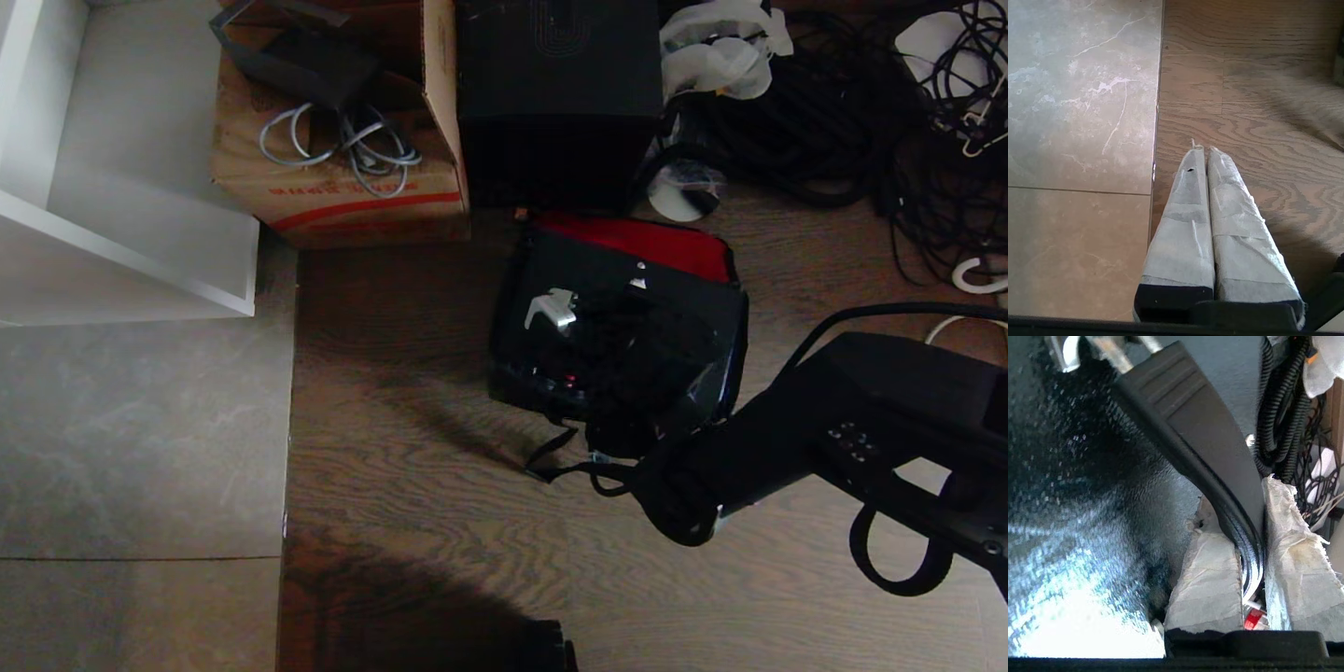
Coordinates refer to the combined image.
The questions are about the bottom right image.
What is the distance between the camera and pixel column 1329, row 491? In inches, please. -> approximately 29 inches
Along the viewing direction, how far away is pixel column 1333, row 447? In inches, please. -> approximately 29 inches
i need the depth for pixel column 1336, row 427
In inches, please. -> approximately 28 inches
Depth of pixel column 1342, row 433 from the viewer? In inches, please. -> approximately 28 inches
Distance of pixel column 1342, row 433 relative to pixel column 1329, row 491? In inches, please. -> approximately 6 inches
